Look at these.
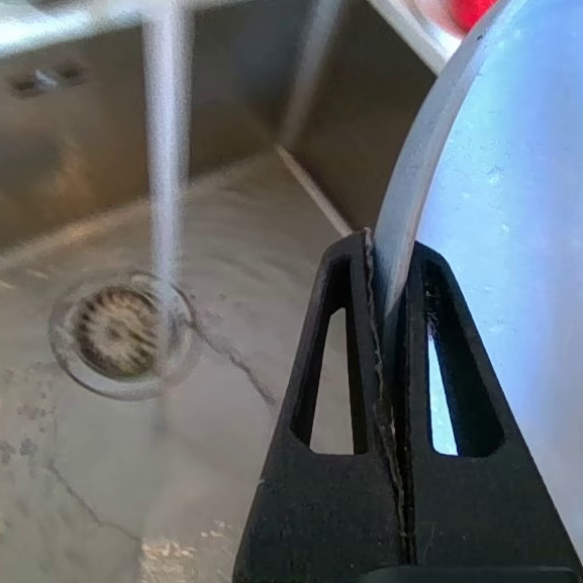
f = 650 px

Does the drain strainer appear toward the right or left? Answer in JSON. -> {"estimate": "left"}
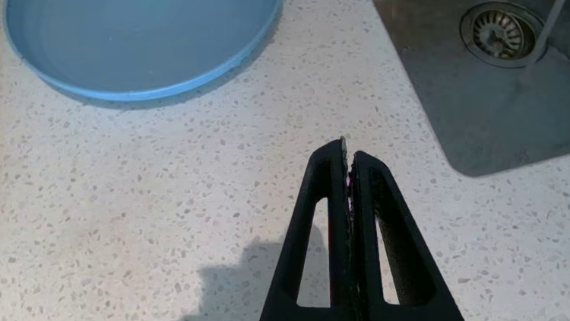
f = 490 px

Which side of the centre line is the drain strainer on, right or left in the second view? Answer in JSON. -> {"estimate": "right"}
